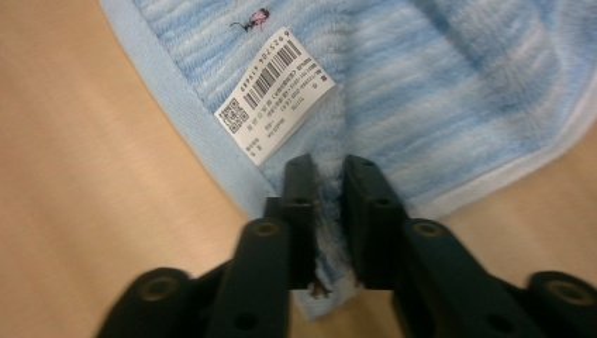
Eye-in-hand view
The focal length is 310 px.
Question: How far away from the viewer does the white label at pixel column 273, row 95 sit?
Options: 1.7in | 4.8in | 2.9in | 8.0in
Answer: 4.8in

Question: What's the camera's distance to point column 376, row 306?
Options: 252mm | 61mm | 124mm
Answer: 124mm

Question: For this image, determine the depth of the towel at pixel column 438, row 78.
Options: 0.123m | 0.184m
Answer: 0.123m

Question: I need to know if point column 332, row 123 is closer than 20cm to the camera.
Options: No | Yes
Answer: Yes

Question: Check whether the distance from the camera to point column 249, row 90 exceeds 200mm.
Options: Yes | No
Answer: No

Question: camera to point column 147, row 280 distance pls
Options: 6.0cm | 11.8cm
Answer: 6.0cm

